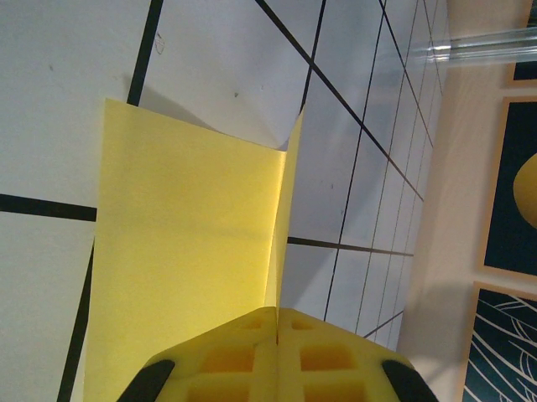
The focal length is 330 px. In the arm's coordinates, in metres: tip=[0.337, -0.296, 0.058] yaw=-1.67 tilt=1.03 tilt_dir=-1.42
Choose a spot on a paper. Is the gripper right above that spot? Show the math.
Paper: pixel (185, 251)
Spot straight below the gripper: (161, 282)
Error right in the image: about 0.011 m
Error up in the image: about 0.008 m
Image right, in the arm's axes = (cos(yaw), sin(yaw)) = (cos(-1.67), sin(-1.67)) = (-0.099, -0.995)
Image up, in the arm's axes = (-sin(yaw), cos(yaw)) = (0.995, -0.099)
Move = error right * image right + error up * image up = 0.011 * (-0.099, -0.995) + 0.008 * (0.995, -0.099) = (0.007, -0.012) m
Goal = tip + move = (0.337, -0.296) + (0.007, -0.012) = (0.344, -0.308) m
Distance to move = sqrt(0.007^2 + (-0.012)^2) = 0.014 m
Lined up (within 0.02 m)? 0.014 < 0.02, so yes
